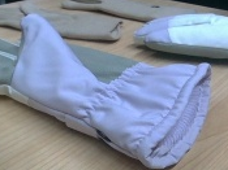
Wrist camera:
For the log: distance between the lilac glove at x=107, y=95 and the point at x=222, y=130?
A) 9.3 cm
B) 6.6 cm
C) 13.1 cm
Answer: A)
Which one's further back, the lilac glove at x=107, y=95 or the point at x=211, y=42?
A) the lilac glove at x=107, y=95
B) the point at x=211, y=42
Answer: B)
Estimate how far from the lens the point at x=206, y=44 is.
A) 12.7 cm
B) 19.8 cm
C) 30.8 cm
D) 8.1 cm
Answer: C)
